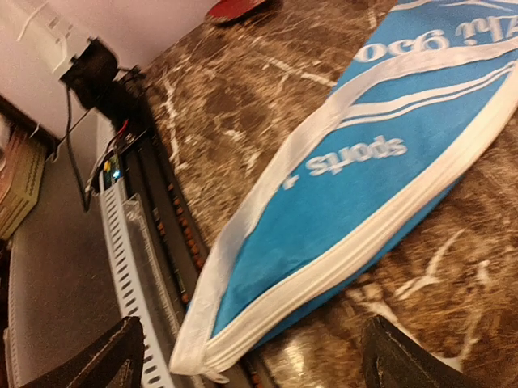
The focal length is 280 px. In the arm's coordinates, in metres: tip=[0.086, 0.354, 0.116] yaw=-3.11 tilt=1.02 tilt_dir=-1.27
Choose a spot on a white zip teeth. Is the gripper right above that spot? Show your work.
White zip teeth: at (223, 349)
Going straight down, the gripper lands at: (313, 335)
Error right in the picture ≈ -0.046 m
Error up in the picture ≈ -0.009 m
Picture right, in the arm's axes = (cos(yaw), sin(yaw)) = (cos(-3.11), sin(-3.11)) = (-1.000, -0.032)
Picture up, in the arm's axes = (-sin(yaw), cos(yaw)) = (0.032, -1.000)
Move = error right × picture right + error up × picture up = -0.046 × (-1.000, -0.032) + (-0.009) × (0.032, -1.000) = (0.046, 0.010) m
Target = tip + move = (0.086, 0.354) + (0.046, 0.010) = (0.132, 0.364) m
Distance to move = √(0.046² + 0.010²) = 0.047 m
Lined up (within 0.02 m)? 0.047 ≥ 0.02, so no
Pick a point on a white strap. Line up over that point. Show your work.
White strap: at (322, 121)
Going straight down, the gripper lands at: (313, 335)
Error right in the picture ≈ 0.033 m
Error up in the picture ≈ 0.146 m
Picture right, in the arm's axes = (cos(yaw), sin(yaw)) = (cos(-3.11), sin(-3.11)) = (-1.000, -0.032)
Picture up, in the arm's axes = (-sin(yaw), cos(yaw)) = (0.032, -1.000)
Move = error right × picture right + error up × picture up = 0.033 × (-1.000, -0.032) + 0.146 × (0.032, -1.000) = (-0.028, -0.147) m
Target = tip + move = (0.086, 0.354) + (-0.028, -0.147) = (0.058, 0.207) m
Distance to move = √((-0.028)² + (-0.147)²) = 0.150 m
Lined up already (within 0.02 m)? 0.150 ≥ 0.02, so no
